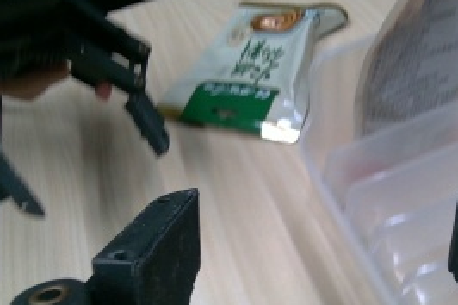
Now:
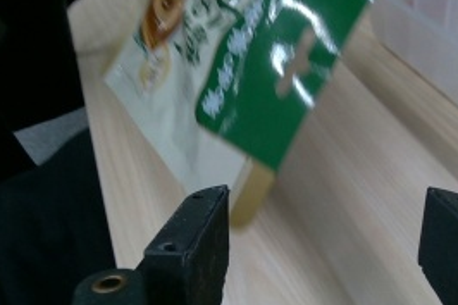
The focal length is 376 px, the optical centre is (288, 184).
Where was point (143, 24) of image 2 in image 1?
moved
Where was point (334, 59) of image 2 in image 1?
moved
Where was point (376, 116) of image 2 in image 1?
[299, 289]
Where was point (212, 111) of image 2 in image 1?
moved
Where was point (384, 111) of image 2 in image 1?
[309, 284]
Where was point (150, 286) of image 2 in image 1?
on the gripper
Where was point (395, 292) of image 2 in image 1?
out of view
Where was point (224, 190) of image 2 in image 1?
on the gripper
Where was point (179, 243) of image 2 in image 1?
on the gripper
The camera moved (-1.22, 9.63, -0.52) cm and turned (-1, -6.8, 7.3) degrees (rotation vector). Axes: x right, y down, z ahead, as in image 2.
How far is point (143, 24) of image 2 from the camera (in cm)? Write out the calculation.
Same point in image 1: it moved, so can't triangulate
Estimated depth ~ 21.5 cm
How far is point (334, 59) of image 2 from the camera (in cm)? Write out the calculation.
Same point in image 1: it moved, so can't triangulate
Estimated depth ~ 12.4 cm
